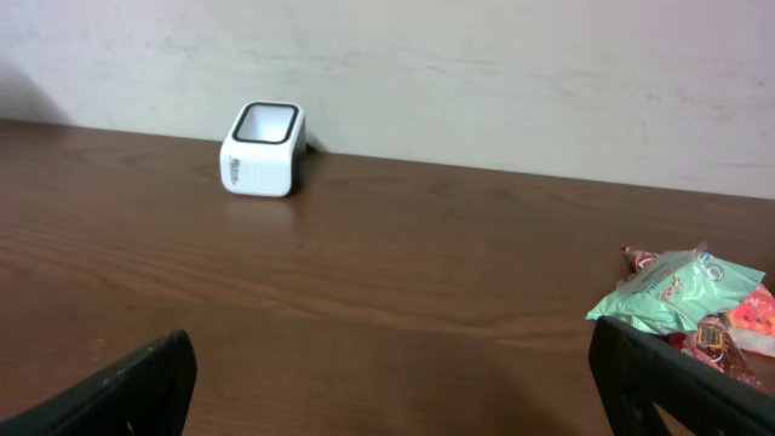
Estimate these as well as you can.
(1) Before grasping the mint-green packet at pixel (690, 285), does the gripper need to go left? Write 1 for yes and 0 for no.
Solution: 0
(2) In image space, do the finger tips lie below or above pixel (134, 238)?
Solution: below
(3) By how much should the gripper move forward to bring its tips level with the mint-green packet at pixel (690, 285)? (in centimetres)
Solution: 19.8
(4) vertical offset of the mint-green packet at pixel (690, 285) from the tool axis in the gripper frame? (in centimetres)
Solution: 11.3 down
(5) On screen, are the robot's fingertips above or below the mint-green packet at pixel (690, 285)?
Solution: below
